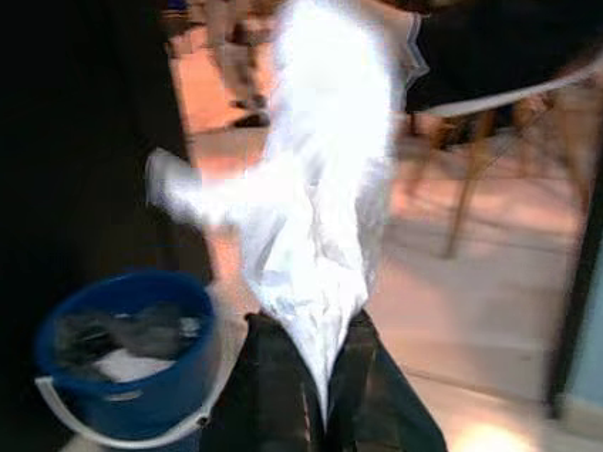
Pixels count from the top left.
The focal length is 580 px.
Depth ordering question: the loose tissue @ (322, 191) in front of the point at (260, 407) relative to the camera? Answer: No.
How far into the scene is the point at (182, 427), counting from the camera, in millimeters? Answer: 895 millimeters.
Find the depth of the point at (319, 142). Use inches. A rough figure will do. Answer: 5 inches.
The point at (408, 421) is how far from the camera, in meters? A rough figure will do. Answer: 0.07 meters.
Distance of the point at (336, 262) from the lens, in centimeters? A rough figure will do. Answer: 9 centimeters.
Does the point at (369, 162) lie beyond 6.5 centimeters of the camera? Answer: Yes.
